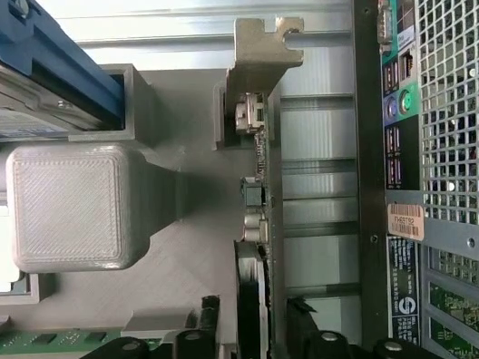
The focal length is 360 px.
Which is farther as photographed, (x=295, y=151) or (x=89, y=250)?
(x=295, y=151)

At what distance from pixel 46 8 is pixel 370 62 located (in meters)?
0.20

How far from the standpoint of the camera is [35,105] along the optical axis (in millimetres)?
130

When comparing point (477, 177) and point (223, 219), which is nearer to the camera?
point (477, 177)

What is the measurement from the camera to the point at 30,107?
0.13m

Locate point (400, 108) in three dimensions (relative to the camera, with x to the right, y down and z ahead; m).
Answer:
(0.085, -0.037, 0.189)

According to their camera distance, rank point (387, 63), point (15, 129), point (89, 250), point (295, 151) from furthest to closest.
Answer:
1. point (295, 151)
2. point (387, 63)
3. point (15, 129)
4. point (89, 250)

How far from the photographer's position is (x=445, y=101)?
0.15 m

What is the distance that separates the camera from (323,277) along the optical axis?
224 millimetres

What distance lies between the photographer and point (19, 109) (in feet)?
0.44

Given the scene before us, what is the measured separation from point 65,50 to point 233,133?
0.10 metres

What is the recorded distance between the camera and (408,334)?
0.679 ft

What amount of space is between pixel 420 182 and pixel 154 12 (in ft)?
0.60

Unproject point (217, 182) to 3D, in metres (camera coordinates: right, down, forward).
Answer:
(-0.014, 0.002, 0.219)

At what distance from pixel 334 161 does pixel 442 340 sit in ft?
0.41

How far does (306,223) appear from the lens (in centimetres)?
22.6

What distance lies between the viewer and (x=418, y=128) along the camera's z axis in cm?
17.2
